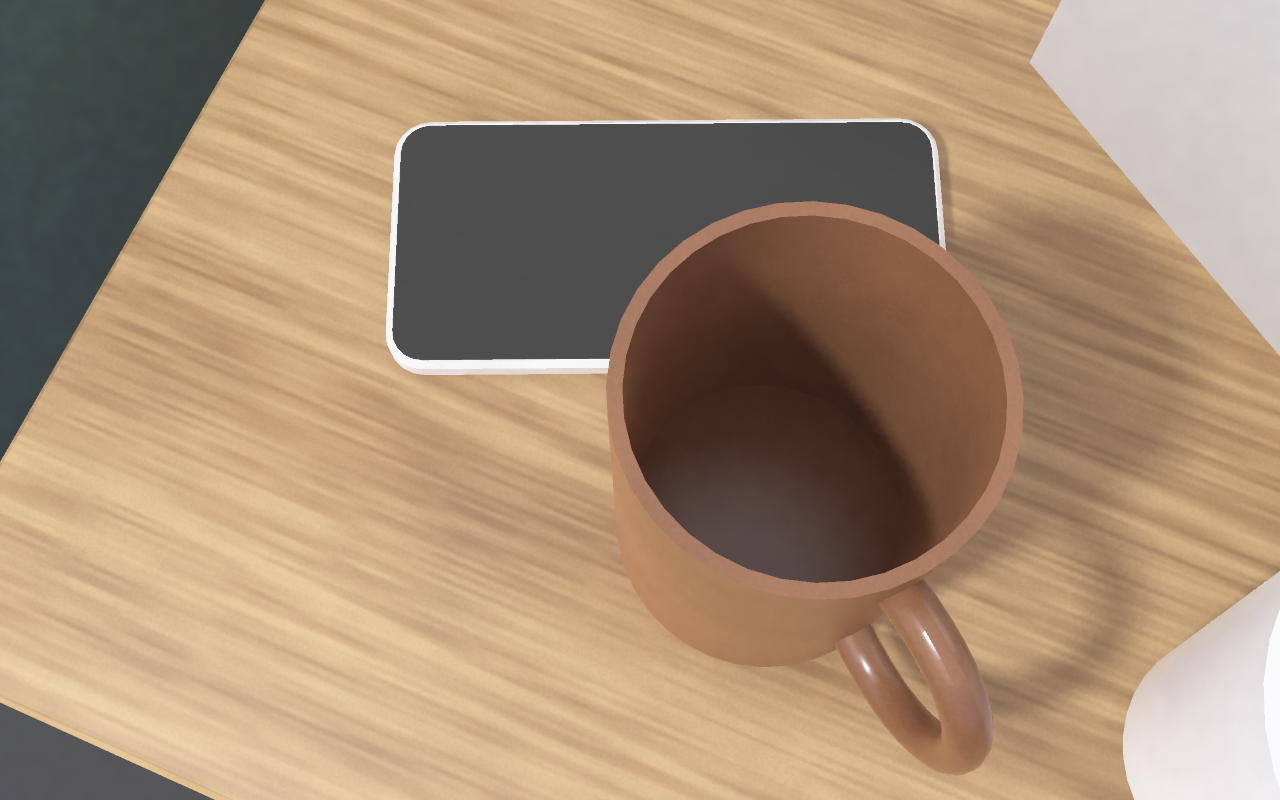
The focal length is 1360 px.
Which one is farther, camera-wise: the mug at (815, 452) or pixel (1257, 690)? the mug at (815, 452)
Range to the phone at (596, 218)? 0.375 m
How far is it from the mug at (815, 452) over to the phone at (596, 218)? 0.088 m
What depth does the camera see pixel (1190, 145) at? 0.354 m
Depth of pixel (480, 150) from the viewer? 0.381 m
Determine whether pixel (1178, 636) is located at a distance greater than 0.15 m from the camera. yes
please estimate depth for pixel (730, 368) 0.347 m
